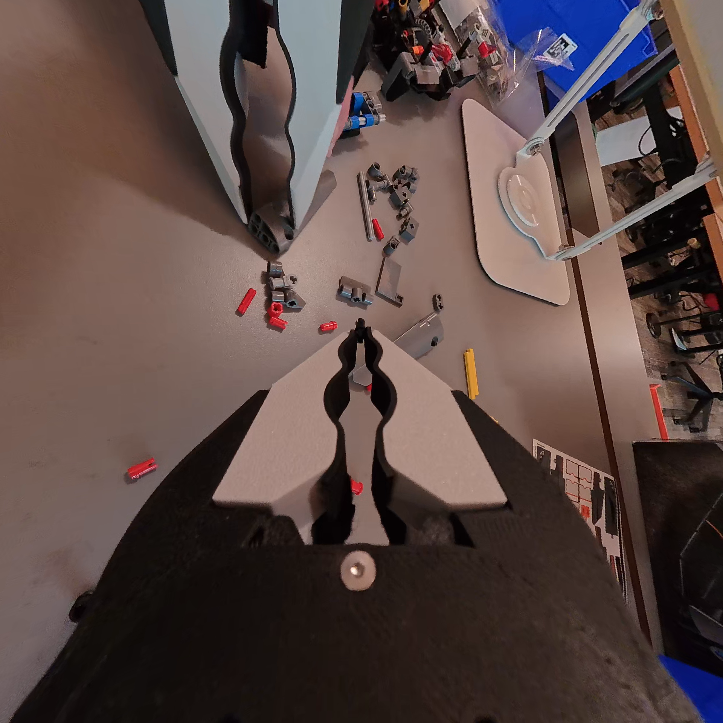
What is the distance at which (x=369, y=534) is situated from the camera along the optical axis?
0.18 m

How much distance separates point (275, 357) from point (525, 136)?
46.4 cm

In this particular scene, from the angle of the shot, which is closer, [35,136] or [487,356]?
[35,136]

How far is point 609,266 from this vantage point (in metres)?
0.47

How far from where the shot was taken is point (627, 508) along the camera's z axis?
13.79 inches

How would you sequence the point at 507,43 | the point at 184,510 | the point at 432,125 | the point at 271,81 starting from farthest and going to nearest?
the point at 507,43 → the point at 432,125 → the point at 271,81 → the point at 184,510

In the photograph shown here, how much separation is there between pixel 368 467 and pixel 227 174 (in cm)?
18.2

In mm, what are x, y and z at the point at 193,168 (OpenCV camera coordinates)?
(-95, -110, 172)

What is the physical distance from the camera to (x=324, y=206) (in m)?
0.21

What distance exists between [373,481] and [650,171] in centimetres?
502.6

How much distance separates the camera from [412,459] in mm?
73

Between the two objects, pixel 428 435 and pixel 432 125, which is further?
pixel 432 125

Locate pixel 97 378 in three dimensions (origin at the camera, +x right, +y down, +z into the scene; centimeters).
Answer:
(-11.6, 0.7, 13.3)

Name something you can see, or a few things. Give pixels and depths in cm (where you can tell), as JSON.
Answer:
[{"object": "blue bin", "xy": [578, 35], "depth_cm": 43.3}, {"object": "part-built model", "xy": [423, 58], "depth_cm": 25.7}, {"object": "small black pin", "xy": [359, 325]}]

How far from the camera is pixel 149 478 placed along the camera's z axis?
135mm

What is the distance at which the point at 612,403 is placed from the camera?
38.4cm

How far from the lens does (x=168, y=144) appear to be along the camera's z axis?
0.17m

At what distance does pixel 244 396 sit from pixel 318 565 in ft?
0.41
